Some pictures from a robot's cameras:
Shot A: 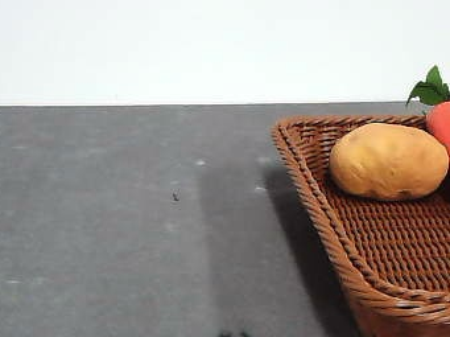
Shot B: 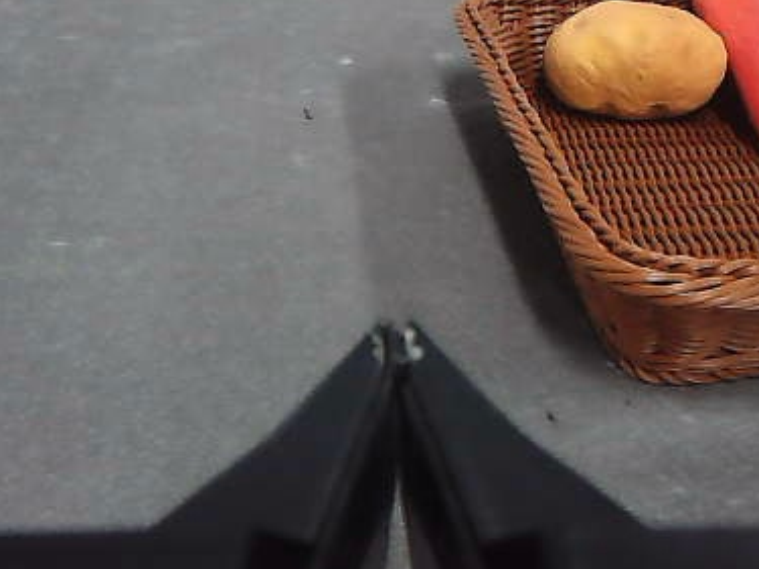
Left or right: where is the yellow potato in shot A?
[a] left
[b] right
[b] right

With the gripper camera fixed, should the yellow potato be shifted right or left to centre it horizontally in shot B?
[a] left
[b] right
[a] left

